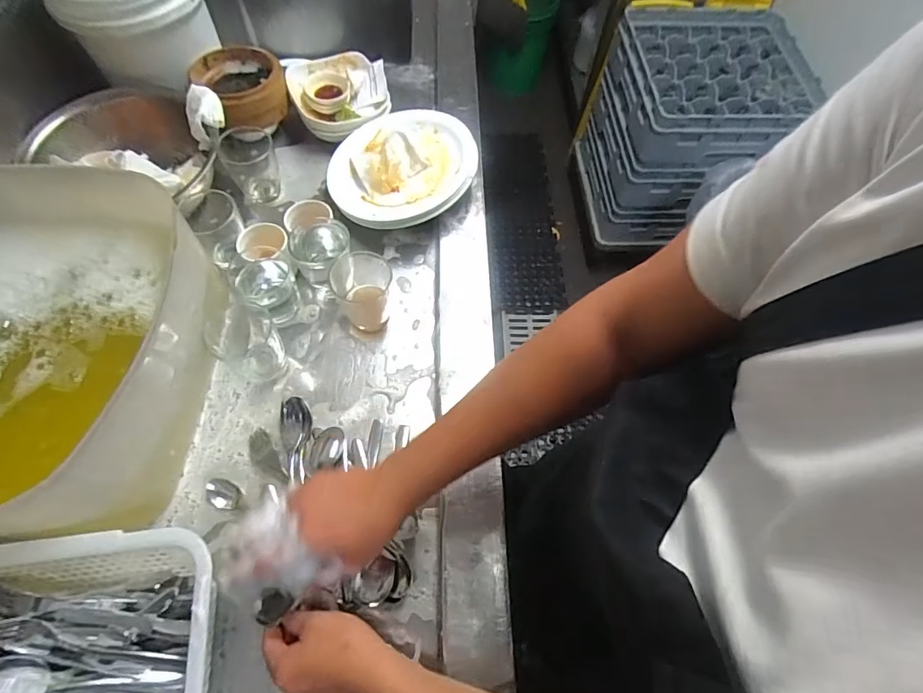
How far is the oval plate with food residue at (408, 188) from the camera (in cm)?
73.5
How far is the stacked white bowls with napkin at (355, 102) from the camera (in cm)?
81.5
